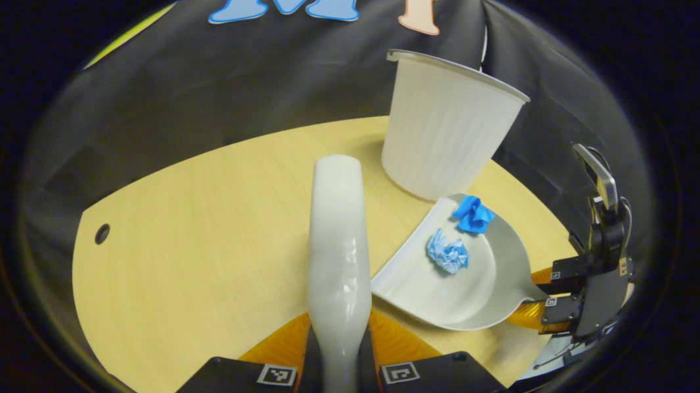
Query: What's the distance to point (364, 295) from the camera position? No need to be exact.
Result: 4 in
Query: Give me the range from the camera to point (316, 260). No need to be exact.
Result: 4 in
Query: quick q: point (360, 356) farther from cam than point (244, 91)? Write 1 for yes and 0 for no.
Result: 0
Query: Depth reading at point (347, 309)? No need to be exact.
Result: 4 in
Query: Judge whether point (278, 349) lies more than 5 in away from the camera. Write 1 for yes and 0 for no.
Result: 0
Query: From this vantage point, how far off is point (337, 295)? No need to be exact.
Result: 4 in
